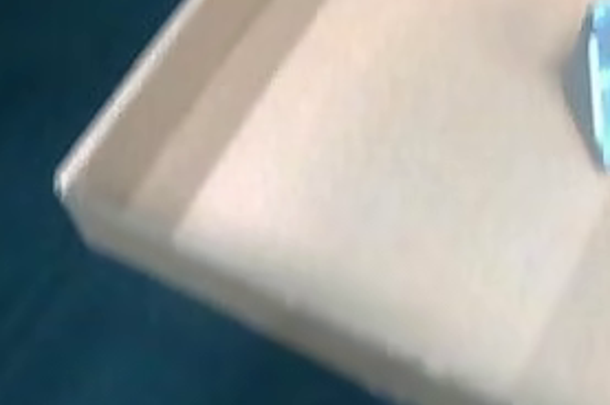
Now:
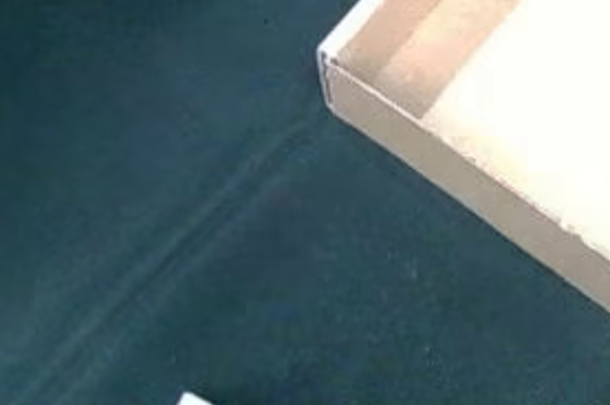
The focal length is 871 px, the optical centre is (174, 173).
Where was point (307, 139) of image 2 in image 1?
[71, 274]
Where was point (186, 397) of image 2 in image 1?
out of view
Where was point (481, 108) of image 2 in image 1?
[225, 218]
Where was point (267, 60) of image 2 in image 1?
[27, 206]
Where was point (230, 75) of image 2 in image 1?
out of view
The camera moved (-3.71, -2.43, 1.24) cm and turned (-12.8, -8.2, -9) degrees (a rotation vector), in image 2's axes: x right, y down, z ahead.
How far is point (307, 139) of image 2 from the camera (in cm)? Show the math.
In image 1: (71, 274)
Lens distortion: small
Corrected for the turn = (71, 274) rotated by (12.8, 8.2, 9) degrees = (197, 72)
Parallax in x = 197 - 307 = -110 px
Pixels from centre = 197 - 174 = 23 px
Depth = (focal length × move right - pixels from centre × move ahead) / parallax = (871 × (-3.71) - 23 × 1.24) / (-110) = (-3231.41 - 28.52) / (-110) = -3259.93 / (-110) = 29.6 cm
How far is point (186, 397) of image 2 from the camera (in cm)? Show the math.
In image 1: out of view, so can't triangulate
Depth ≈ 26.3 cm
